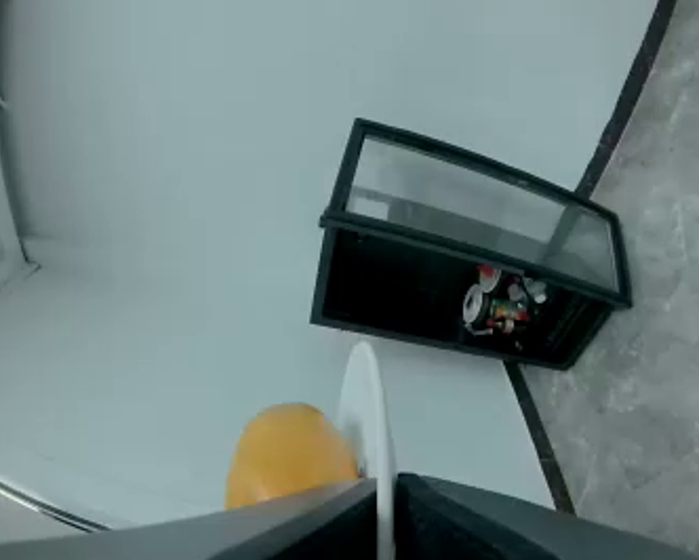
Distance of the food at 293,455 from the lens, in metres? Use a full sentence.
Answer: Along the camera's viewing axis, the food at 293,455 is 0.119 m out.
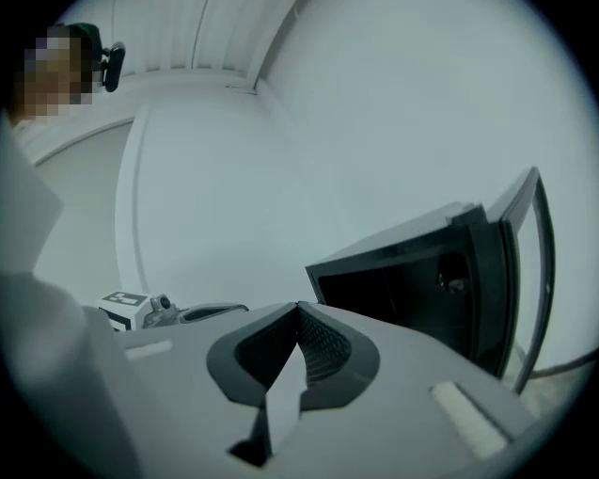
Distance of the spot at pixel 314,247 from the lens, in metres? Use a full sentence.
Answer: Along the camera's viewing axis, the spot at pixel 314,247 is 0.777 m out.
